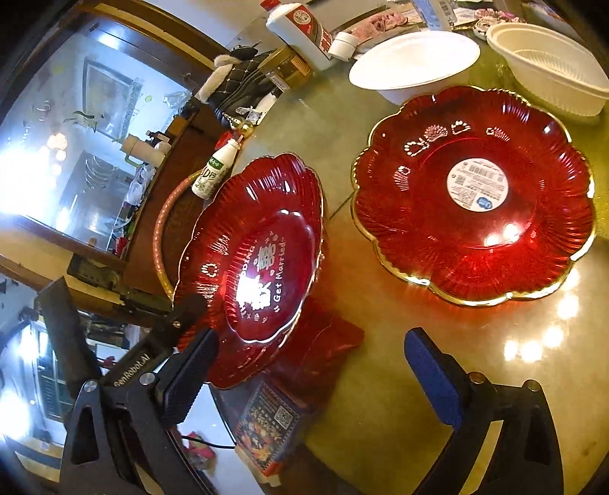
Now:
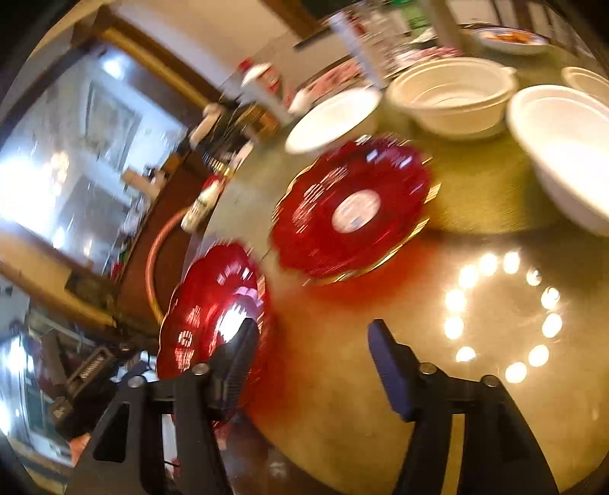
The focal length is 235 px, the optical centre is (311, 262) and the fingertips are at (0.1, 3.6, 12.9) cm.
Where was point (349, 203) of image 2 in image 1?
[468, 172]
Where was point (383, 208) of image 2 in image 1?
[518, 190]
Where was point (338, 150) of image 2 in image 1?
[439, 93]
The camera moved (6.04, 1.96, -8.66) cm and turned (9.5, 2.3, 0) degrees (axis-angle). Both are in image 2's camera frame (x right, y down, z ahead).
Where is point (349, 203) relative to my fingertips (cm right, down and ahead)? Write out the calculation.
Same point in image 1: (468, 172)
Lens distortion: too large to triangulate
Depth ~ 22.1 cm
Right of the camera ~ 3.8 cm
Down from the camera ~ -5.7 cm
Offset = (right, down, depth) - fingertips = (3.8, -5.7, 22.1) - (0.1, 3.6, 12.9) = (3.7, -9.3, 9.2) cm
If I closed now, would that point be between the fingertips? no
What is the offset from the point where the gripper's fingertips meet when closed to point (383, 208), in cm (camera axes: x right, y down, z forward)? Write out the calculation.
Same point in image 1: (518, 190)
Lens distortion: too large to triangulate
Depth ~ 19.3 cm
Right of the camera ~ 6.3 cm
Down from the camera ~ -4.7 cm
Offset = (right, down, depth) - fingertips = (6.3, -4.7, 19.3) - (0.1, 3.6, 12.9) = (6.2, -8.3, 6.4) cm
If I closed now, would that point be between the fingertips? no
